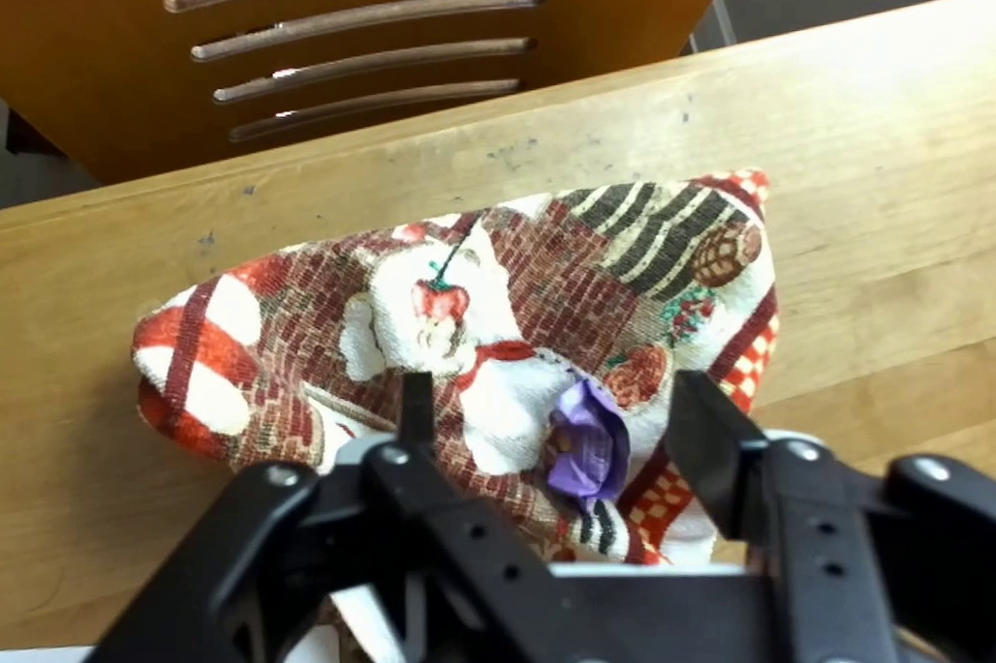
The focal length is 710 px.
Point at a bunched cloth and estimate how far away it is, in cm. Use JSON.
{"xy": [309, 319], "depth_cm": 31.9}
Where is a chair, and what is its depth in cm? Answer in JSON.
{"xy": [347, 58], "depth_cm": 43.5}
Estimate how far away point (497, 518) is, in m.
0.10
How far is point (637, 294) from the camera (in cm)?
33.4
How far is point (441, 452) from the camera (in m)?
0.30
